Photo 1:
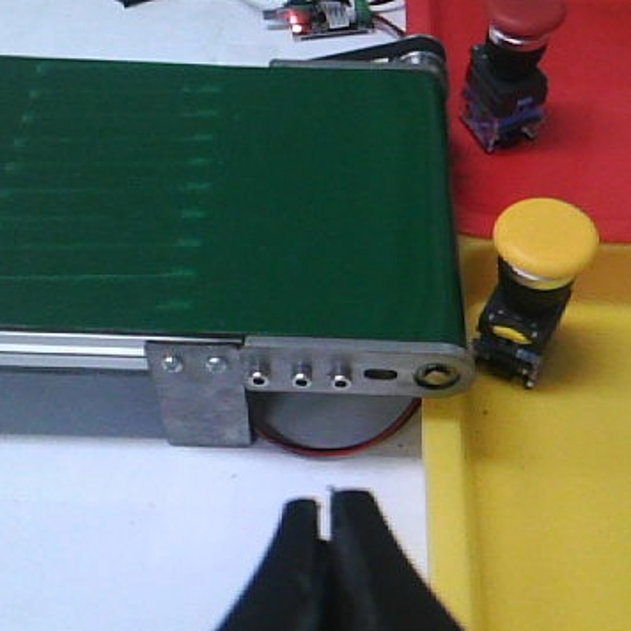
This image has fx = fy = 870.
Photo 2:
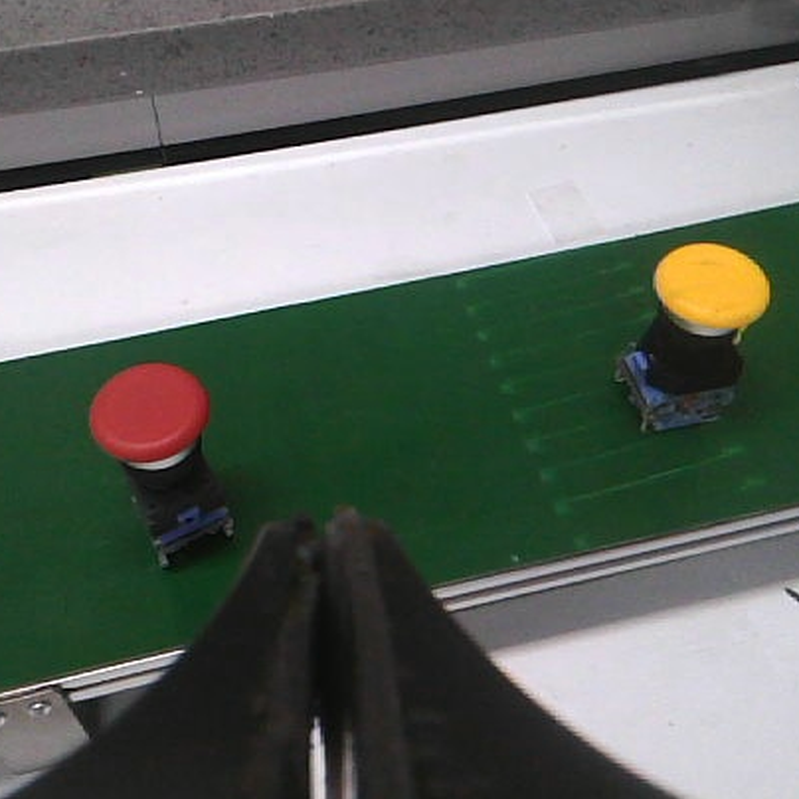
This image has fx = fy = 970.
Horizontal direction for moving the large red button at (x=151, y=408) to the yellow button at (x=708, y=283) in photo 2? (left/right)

right

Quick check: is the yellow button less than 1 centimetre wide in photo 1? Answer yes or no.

No

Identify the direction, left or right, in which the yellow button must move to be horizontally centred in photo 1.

left

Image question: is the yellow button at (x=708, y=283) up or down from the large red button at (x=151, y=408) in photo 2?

up

